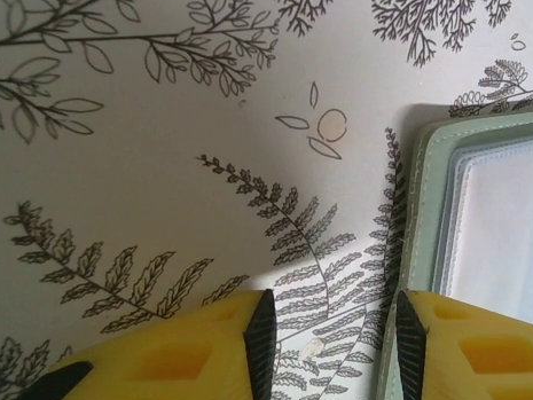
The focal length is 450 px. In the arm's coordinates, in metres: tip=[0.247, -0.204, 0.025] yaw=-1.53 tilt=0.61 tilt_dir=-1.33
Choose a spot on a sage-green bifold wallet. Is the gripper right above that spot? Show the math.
Sage-green bifold wallet: pixel (532, 204)
Spot straight below the gripper: (306, 281)
Offset right in the picture ≈ 0.075 m
Offset up in the picture ≈ 0.001 m
Picture right, in the arm's axes = (cos(yaw), sin(yaw)) = (cos(-1.53), sin(-1.53)) = (0.041, -0.999)
Picture up, in the arm's axes = (-sin(yaw), cos(yaw)) = (0.999, 0.041)
Move = offset right · picture right + offset up · picture up = 0.075 · (0.041, -0.999) + 0.001 · (0.999, 0.041) = (0.004, -0.075) m
Target = tip + move = (0.247, -0.204) + (0.004, -0.075) = (0.251, -0.279) m
Distance to move = √(0.004² + (-0.075)²) = 0.075 m
Lined up (within 0.02 m)? 0.075 ≥ 0.02, so no
